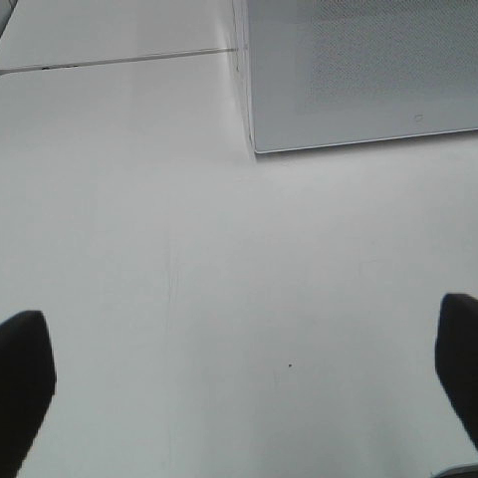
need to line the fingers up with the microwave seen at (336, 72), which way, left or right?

I'd say right.

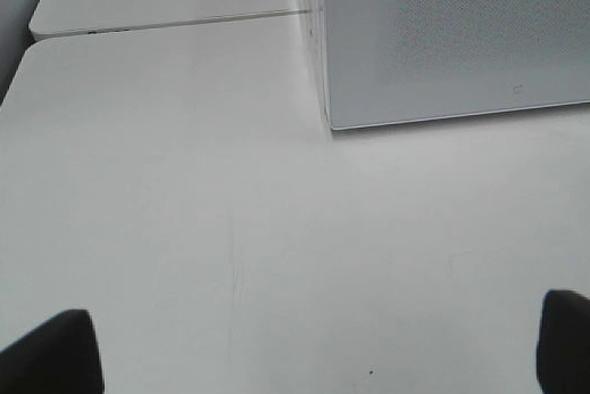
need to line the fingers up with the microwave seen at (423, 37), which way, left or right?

I'd say right.

